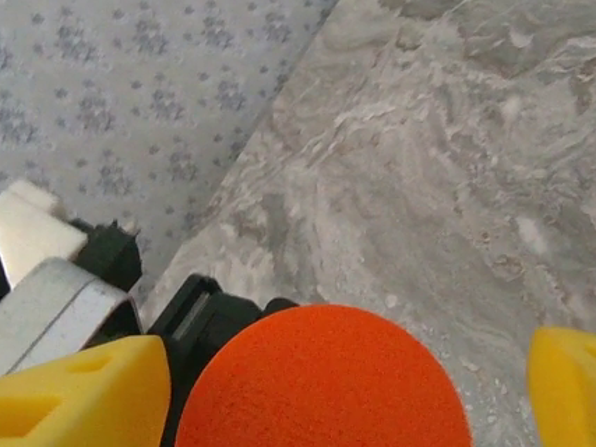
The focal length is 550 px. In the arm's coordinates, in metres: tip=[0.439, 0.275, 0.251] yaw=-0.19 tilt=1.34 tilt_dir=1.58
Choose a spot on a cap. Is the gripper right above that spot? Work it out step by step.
Cap: at (324, 394)
Spot straight below the gripper: (374, 372)
Gap right in the image ≈ -0.007 m
Gap up in the image ≈ -0.003 m
Image right, in the arm's axes = (cos(yaw), sin(yaw)) = (cos(-0.19), sin(-0.19)) = (0.982, -0.189)
Image up, in the arm's axes = (-sin(yaw), cos(yaw)) = (0.189, 0.982)
Move = gap right × image right + gap up × image up = -0.007 × (0.982, -0.189) + (-0.003) × (0.189, 0.982) = (-0.007, -0.002) m
New position = tip + move = (0.439, 0.275) + (-0.007, -0.002) = (0.432, 0.273) m
Length of the move = √((-0.007)² + (-0.002)²) = 0.007 m
Lined up (within 0.02 m)? 0.007 < 0.02, so yes
